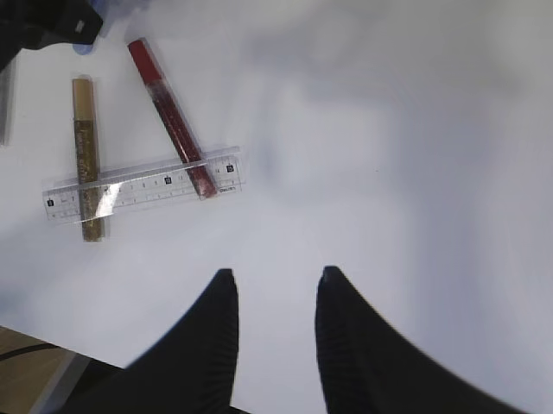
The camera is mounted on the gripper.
Prompt: What is the forward (approach-axis) distance from the jaw tips to the red pen? Reply in plain English.
Response: For the fingertips to be even with the red pen, the arm must advance 0.23 m.

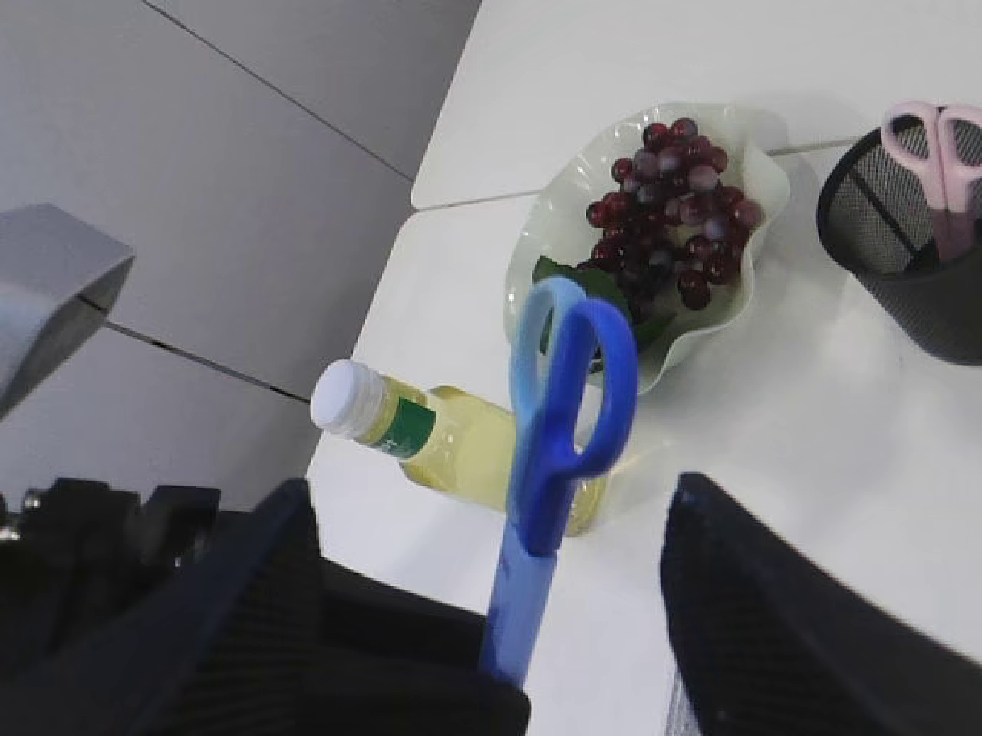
Prompt: What is the forward (approach-axis) distance from the jaw tips to the pink scissors? Reply in plain English.
Response: For the fingertips to be even with the pink scissors, the arm must advance 0.23 m.

